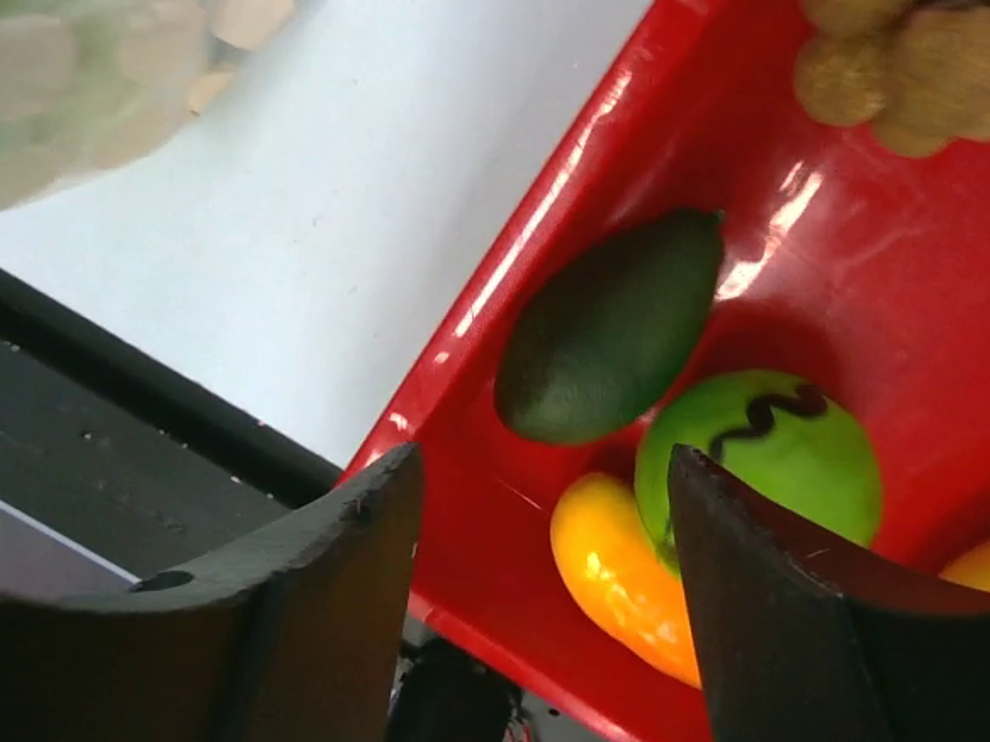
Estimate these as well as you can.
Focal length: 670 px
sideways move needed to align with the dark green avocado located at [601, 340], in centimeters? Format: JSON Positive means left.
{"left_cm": -1.9}
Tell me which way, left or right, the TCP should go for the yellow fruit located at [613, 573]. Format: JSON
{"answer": "right"}
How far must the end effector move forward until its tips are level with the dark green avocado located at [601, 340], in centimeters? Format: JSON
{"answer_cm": 6.3}
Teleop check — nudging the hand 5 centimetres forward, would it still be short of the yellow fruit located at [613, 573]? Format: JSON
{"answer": false}
